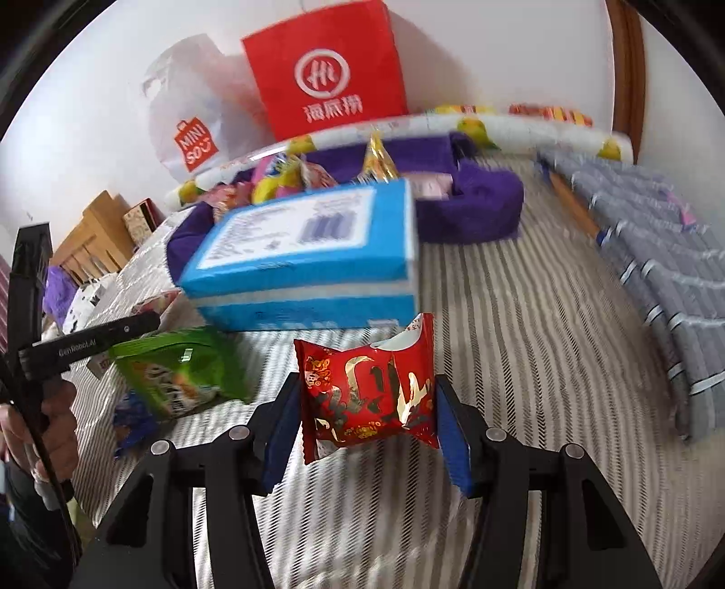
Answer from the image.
- Can you tell how far the red foil snack packet at pixel (x=369, y=394) is from the camera (metres)? Round it.
- 0.10 metres
- Can you tell me which is farther away, point (x=297, y=507) or point (x=287, y=245)?
- point (x=287, y=245)
- What distance is point (x=222, y=329) from the camera at (metres)? Round it.
- 0.19 metres
- Report the depth value at point (x=358, y=267). Report lengths in metres. Round it.
- 0.13 metres
- how far is the red foil snack packet at pixel (x=369, y=394) from point (x=358, y=267) in real life
Report lengths in metres. Round it.
- 0.06 metres
- What's the distance between point (x=222, y=329) and point (x=297, y=507) (metres)? Round it.
- 0.14 metres
- What's the distance from my viewpoint to point (x=167, y=164) (metres)? Round it.
- 0.41 metres
